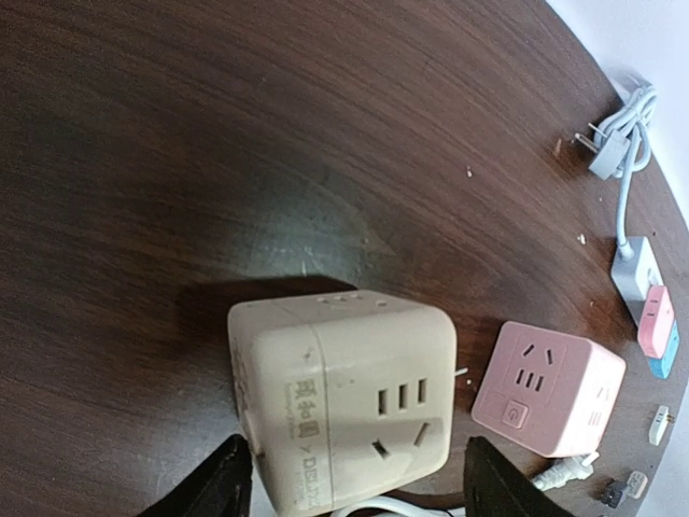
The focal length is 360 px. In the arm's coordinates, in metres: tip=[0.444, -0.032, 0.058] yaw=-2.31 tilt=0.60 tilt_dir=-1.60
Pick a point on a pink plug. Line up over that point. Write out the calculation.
Pink plug: at (659, 312)
Where the gripper would land: (357, 457)
Gap right in the picture ≈ 0.299 m
Gap up in the picture ≈ 0.009 m
Picture right, in the arm's axes = (cos(yaw), sin(yaw)) = (cos(-2.31), sin(-2.31)) = (-0.674, -0.739)
Picture up, in the arm's axes = (-sin(yaw), cos(yaw)) = (0.739, -0.674)
Move = gap right × picture right + gap up × picture up = 0.299 × (-0.674, -0.739) + 0.009 × (0.739, -0.674) = (-0.195, -0.227) m
Goal = tip + move = (0.444, -0.032) + (-0.195, -0.227) = (0.249, -0.259) m
Length of the move = √((-0.195)² + (-0.227)²) = 0.299 m
Lined up already (within 0.02 m)? 0.299 ≥ 0.02, so no
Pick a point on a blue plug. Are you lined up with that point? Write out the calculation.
Blue plug: at (661, 366)
Where the gripper would land: (357, 457)
Gap right in the picture ≈ 0.355 m
Gap up in the picture ≈ -0.054 m, after correcting for the viewing angle (in raw pixels, the point is above the landing spot)
Picture right, in the arm's axes = (cos(yaw), sin(yaw)) = (cos(-2.31), sin(-2.31)) = (-0.674, -0.739)
Picture up, in the arm's axes = (-sin(yaw), cos(yaw)) = (0.739, -0.674)
Move = gap right × picture right + gap up × picture up = 0.355 × (-0.674, -0.739) + (-0.054) × (0.739, -0.674) = (-0.279, -0.226) m
Goal = tip + move = (0.444, -0.032) + (-0.279, -0.226) = (0.165, -0.258) m
Length of the move = √((-0.279)² + (-0.226)²) = 0.359 m
Lined up (within 0.02 m)? 0.359 ≥ 0.02, so no
